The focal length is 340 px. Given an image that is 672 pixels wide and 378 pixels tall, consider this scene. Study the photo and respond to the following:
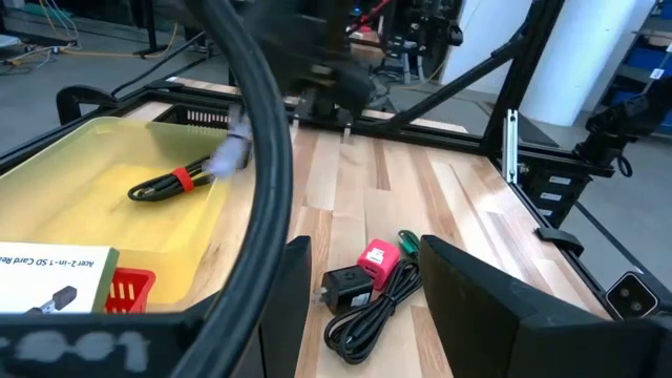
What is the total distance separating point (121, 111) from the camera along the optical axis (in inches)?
23.77

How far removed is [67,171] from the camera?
393 millimetres

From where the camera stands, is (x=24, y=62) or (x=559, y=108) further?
(x=559, y=108)

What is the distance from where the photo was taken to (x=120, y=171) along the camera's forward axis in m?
0.460

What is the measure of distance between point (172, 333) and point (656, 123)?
0.911 meters

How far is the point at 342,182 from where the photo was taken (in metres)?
0.542

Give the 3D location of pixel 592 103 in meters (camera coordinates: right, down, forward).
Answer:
(3.221, -1.128, 4.257)

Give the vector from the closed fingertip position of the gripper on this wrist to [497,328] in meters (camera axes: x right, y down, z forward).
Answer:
(0.020, 0.007, -0.046)

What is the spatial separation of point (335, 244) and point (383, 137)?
386mm

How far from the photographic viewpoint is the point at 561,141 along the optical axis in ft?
11.871

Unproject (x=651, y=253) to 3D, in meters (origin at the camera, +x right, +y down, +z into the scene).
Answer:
(2.030, 0.396, 2.180)

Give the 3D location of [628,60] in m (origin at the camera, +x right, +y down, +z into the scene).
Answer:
(3.425, -1.560, 3.970)

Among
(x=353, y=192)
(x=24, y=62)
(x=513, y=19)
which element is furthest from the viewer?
(x=513, y=19)

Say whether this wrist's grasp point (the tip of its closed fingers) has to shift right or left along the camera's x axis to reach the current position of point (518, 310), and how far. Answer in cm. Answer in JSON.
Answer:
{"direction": "right", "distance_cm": 2.2}

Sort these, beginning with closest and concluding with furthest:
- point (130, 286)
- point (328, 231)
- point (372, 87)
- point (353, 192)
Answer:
1. point (130, 286)
2. point (372, 87)
3. point (328, 231)
4. point (353, 192)

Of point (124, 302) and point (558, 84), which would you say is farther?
point (558, 84)

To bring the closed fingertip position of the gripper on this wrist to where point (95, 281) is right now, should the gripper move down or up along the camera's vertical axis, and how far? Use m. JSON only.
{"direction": "down", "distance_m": 0.042}

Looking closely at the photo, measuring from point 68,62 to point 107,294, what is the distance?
13.760 feet

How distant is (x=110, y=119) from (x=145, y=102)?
0.254 metres

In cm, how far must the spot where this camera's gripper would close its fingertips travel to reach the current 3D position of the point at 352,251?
29.6

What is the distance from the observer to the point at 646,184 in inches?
128.17

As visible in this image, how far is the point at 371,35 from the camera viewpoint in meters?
2.086

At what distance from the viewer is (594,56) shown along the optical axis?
3.633 metres

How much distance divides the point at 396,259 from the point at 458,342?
11.29 inches

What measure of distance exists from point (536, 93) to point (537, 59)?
3.954 meters

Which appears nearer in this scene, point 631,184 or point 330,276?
point 330,276

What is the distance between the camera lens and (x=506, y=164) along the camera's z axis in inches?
26.40
